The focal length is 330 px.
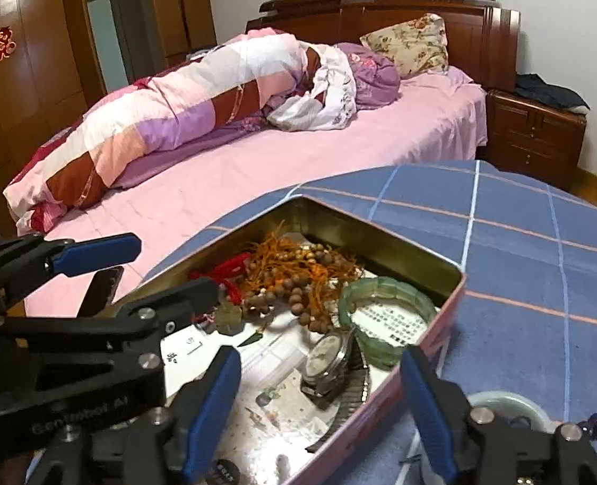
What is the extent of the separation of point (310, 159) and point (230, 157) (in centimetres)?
23.1

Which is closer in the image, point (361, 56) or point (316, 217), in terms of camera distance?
point (316, 217)

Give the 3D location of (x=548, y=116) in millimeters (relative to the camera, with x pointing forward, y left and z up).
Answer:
(1117, -1159, 631)

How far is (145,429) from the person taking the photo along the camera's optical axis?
0.065 metres

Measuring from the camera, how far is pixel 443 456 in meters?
0.061

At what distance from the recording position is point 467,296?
0.210 m

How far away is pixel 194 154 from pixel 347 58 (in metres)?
0.669

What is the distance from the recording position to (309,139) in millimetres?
900

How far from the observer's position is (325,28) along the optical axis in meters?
1.836

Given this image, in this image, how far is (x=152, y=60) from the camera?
2469 mm

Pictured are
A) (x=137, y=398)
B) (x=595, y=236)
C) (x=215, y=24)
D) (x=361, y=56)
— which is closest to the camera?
(x=137, y=398)

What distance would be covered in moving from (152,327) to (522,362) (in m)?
0.207

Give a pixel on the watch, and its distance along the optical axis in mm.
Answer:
(327, 363), 161 mm

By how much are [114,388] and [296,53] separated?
1136 millimetres

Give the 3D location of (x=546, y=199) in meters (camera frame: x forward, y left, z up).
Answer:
(0.277, -0.267, 0.053)

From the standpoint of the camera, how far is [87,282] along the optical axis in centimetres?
52.6

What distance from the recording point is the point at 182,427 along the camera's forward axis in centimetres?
6.9

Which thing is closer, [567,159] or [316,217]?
[316,217]

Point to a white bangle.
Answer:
(512, 398)
